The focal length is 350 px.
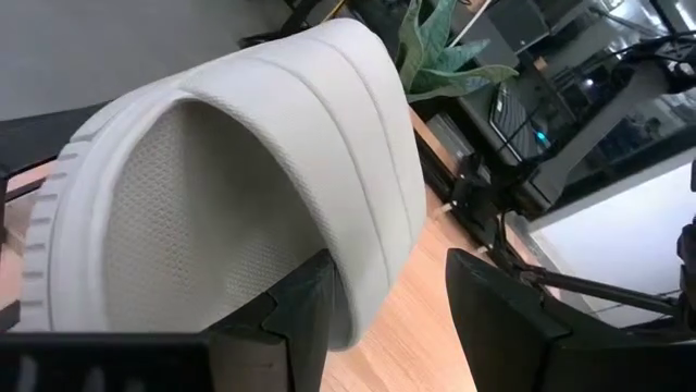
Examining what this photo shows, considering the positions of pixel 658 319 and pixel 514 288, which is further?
pixel 658 319

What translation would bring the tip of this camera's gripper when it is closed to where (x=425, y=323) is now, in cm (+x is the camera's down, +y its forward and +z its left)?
(14.1, 34.4, -8.6)

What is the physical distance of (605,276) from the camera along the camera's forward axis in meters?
3.040

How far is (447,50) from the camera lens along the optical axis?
0.449 m

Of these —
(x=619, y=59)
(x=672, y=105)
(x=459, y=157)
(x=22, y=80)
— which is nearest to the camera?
(x=619, y=59)

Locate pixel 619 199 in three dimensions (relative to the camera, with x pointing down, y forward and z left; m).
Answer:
(0.002, 2.900, -2.231)

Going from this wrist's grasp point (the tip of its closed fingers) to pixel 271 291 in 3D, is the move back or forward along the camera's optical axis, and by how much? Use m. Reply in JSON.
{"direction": "back", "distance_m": 0.035}

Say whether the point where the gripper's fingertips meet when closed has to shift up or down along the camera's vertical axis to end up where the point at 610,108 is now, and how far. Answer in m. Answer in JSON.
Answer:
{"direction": "up", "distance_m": 0.163}

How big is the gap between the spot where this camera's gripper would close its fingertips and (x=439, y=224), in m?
0.512

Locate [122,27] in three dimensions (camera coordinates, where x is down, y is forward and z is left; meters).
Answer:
(-0.674, 1.368, 0.899)

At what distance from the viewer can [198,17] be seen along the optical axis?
170.9cm

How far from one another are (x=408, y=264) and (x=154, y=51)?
1.455 metres

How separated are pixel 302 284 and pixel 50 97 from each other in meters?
1.380

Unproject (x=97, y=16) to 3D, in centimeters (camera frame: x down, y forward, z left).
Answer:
(-68.9, 131.6, 95.9)

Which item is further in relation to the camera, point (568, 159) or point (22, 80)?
point (22, 80)

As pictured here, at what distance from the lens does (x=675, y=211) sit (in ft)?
8.959

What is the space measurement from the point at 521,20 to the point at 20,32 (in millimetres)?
2393

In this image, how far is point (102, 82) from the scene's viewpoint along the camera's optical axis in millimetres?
1201

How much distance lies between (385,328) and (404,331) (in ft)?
0.100

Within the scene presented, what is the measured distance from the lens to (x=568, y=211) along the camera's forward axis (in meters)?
3.120

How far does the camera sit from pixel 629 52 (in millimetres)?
546

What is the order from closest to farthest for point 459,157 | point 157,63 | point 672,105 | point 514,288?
point 514,288 → point 459,157 → point 157,63 → point 672,105

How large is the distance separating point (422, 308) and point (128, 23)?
1.608 metres

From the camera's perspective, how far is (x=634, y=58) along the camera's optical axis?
0.539m

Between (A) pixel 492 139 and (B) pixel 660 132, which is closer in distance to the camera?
(A) pixel 492 139

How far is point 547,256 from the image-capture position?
127.86 inches

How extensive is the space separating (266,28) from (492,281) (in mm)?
2302
